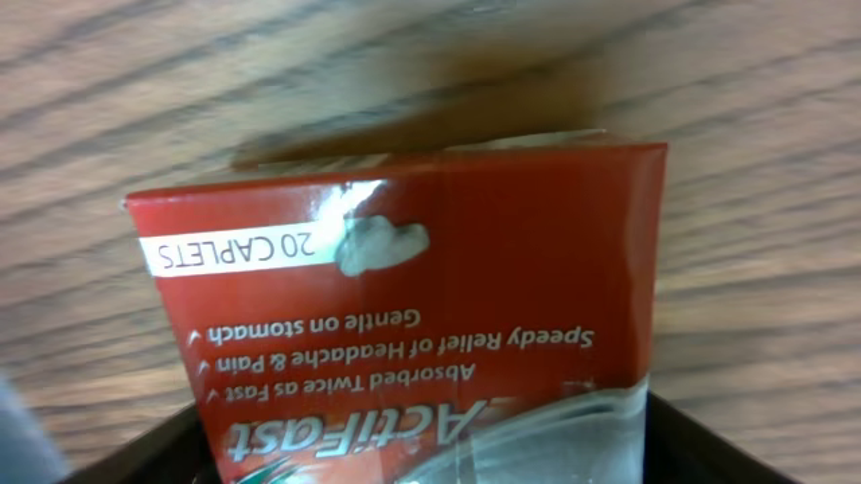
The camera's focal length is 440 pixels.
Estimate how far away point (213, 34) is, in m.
0.08
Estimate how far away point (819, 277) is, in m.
0.09
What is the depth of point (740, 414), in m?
0.10
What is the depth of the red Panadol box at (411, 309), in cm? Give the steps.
Real span ≈ 6.8 cm
Edge pixels: (168, 312), (650, 307)
Span in pixels = √((650 − 168)² + (312 − 307)²) = 482 px
Depth = focal length × real span ÷ span in pixels = 440 × 6.8 ÷ 482 = 6.2 cm
